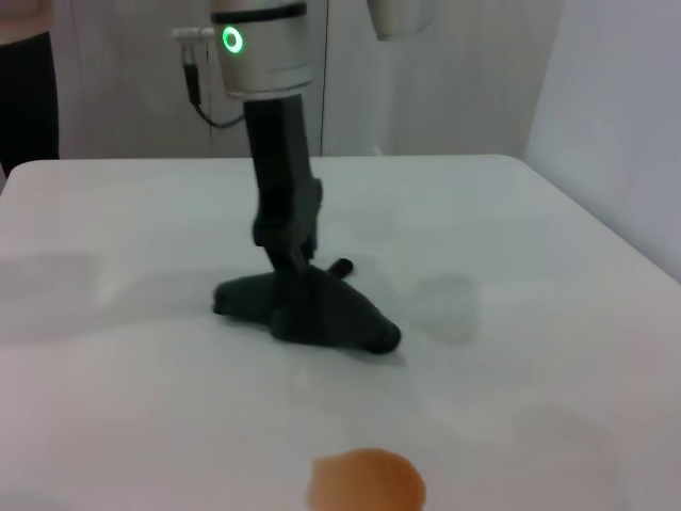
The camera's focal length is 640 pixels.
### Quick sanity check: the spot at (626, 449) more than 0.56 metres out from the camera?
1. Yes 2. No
2. No

